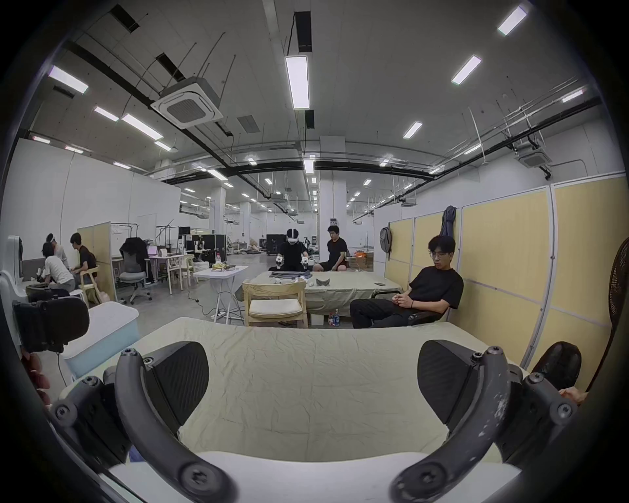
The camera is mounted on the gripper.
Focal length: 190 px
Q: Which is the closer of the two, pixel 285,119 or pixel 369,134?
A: pixel 285,119
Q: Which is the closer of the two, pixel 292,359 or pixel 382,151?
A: pixel 292,359
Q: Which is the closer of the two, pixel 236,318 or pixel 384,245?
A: pixel 236,318
